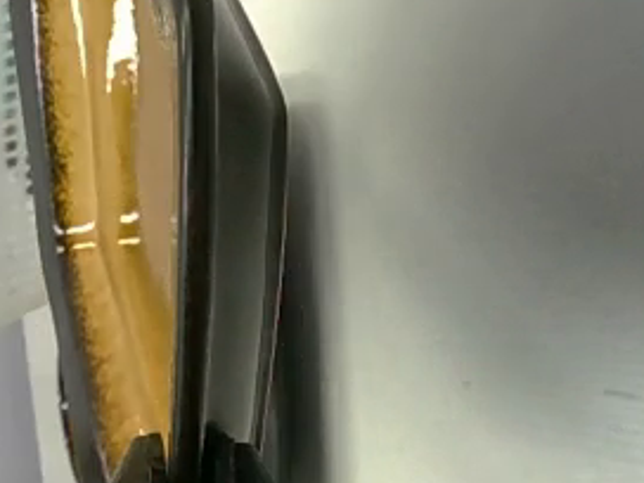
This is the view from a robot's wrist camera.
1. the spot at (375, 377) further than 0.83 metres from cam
no
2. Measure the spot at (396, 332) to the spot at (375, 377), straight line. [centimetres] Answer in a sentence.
In the real scene, the spot at (396, 332) and the spot at (375, 377) are separated by 2.4 centimetres, point to point.
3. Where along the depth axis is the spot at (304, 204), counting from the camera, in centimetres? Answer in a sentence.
From the lens, the spot at (304, 204) is about 38.3 centimetres away.
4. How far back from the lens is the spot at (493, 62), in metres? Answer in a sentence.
The camera sees the spot at (493, 62) at a depth of 0.284 metres.
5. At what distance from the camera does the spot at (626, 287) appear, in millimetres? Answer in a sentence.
The spot at (626, 287) is at a depth of 250 millimetres.
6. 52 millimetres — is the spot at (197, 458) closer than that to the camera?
no
